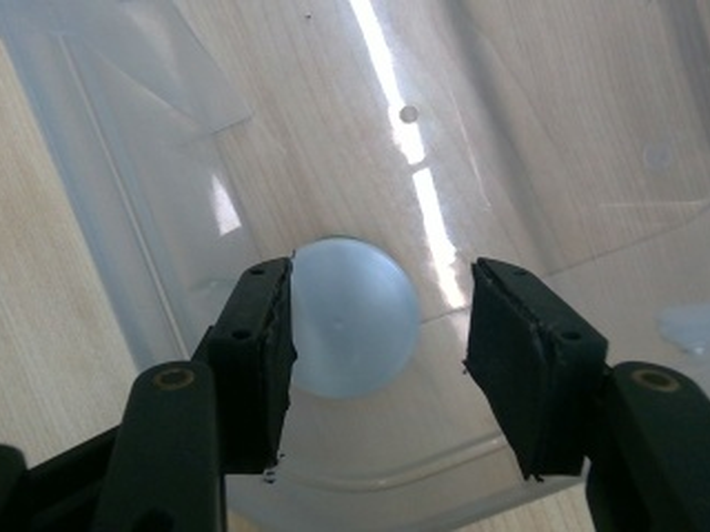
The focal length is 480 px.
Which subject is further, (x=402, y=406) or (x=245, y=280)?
(x=402, y=406)

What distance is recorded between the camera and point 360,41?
0.168 m

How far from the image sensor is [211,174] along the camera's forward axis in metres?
0.171

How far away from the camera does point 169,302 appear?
0.571 ft

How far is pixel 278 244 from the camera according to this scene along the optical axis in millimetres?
173

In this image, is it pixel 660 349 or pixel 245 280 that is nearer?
pixel 245 280

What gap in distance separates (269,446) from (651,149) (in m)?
0.171

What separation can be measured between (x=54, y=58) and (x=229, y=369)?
0.510 ft

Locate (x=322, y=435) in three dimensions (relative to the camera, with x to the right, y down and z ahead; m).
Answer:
(-0.012, 0.064, 0.180)

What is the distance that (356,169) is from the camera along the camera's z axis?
172mm

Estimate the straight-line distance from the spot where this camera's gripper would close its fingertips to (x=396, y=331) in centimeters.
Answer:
6.3

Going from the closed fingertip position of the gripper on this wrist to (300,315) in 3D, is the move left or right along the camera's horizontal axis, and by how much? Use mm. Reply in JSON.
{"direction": "left", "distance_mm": 25}

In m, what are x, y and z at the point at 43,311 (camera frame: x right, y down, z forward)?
(-0.115, 0.017, 0.173)

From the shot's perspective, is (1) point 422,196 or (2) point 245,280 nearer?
(2) point 245,280

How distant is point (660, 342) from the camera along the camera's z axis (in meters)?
0.182

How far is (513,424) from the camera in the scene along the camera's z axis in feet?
0.273

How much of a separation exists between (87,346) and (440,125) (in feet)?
0.498

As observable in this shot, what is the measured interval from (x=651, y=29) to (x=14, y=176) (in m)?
0.232

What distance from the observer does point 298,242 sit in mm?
174

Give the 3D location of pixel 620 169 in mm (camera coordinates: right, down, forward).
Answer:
(95, -35, 175)

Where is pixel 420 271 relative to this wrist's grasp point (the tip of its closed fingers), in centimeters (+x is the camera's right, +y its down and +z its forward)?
(1.8, -0.4, 6.3)

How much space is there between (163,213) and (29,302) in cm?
6.0

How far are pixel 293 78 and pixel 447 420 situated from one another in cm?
13.6

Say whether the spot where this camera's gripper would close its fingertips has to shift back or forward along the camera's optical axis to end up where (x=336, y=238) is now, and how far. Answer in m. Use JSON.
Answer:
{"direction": "forward", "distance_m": 0.059}

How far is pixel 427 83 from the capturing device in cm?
17.0
